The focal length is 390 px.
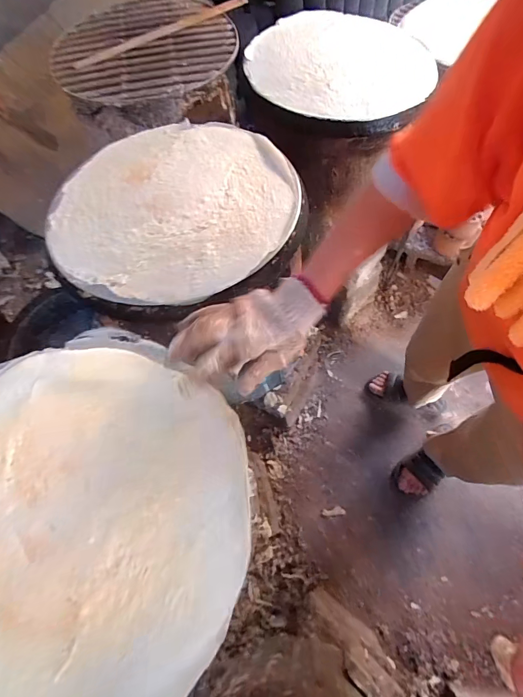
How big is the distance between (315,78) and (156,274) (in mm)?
473

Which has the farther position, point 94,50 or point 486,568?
point 486,568

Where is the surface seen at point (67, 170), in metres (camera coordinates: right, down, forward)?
(-0.728, -0.696, 1.476)

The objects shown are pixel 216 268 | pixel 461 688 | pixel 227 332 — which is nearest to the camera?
pixel 227 332

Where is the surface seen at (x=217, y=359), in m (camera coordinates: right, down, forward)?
(-0.041, 0.005, 0.404)

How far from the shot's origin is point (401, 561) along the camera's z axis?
111.0 cm

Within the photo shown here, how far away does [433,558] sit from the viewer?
1082 mm

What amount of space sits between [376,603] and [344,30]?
4.370 feet

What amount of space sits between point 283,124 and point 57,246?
1.418 ft

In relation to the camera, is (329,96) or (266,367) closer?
(266,367)

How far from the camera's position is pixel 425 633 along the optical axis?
1016mm

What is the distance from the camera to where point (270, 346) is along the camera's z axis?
1.364ft

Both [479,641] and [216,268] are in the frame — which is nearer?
[216,268]

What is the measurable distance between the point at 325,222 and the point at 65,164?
1152 mm

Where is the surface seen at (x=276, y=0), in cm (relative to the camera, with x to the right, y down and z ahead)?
(5.1, -127.9, 122.2)

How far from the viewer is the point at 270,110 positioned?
25.67 inches

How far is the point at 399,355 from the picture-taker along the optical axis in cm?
125.7

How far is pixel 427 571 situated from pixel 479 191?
1.098 metres

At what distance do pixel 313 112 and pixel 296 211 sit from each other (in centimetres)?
21.4

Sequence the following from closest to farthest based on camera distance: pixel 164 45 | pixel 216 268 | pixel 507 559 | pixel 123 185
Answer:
pixel 216 268 < pixel 123 185 < pixel 164 45 < pixel 507 559

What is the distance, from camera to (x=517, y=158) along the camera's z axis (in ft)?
0.755

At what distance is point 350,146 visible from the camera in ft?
2.106

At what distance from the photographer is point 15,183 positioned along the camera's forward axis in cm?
146.7
